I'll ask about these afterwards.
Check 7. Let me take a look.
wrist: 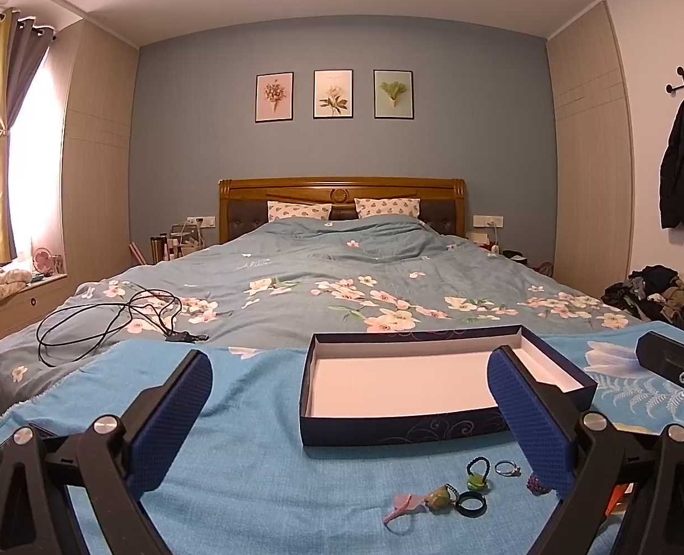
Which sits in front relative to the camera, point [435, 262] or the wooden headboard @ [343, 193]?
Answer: Point [435, 262].
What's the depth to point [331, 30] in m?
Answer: 2.17 metres.
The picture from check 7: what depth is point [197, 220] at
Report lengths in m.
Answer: 2.53 metres.
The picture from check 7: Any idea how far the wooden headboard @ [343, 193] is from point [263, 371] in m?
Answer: 2.10 metres.
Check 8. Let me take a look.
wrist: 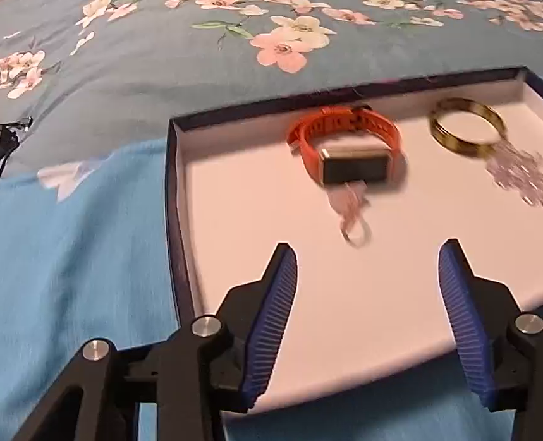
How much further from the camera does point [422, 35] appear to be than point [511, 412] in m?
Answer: 0.38 metres.
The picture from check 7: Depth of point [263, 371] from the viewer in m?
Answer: 0.40 metres.
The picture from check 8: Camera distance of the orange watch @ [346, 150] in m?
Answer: 0.22 metres.
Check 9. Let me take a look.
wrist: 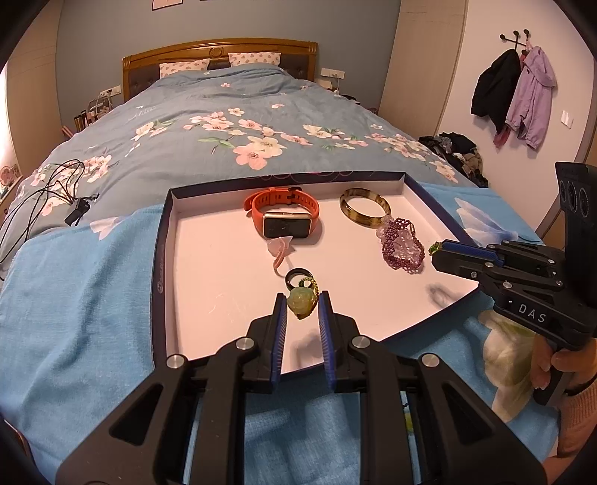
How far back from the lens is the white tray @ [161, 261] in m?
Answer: 0.15 metres.
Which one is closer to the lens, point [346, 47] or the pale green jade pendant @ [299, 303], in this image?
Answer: The pale green jade pendant @ [299, 303].
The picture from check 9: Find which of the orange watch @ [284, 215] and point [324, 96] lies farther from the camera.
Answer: Point [324, 96].
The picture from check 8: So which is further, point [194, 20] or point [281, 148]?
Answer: Point [194, 20].
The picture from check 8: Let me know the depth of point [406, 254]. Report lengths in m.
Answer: 0.20 metres.
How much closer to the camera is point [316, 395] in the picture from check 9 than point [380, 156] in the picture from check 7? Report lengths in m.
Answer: 2.27 metres.
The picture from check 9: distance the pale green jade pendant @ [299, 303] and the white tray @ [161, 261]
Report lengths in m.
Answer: 0.11 metres.
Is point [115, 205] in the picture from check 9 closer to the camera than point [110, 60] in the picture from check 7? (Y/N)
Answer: Y.
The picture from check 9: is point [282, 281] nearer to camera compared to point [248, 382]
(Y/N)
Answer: N.
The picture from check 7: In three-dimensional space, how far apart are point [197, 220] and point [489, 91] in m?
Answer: 2.53 metres.
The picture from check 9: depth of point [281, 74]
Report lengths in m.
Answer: 1.45 metres.
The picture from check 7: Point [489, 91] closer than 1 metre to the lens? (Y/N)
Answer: N.
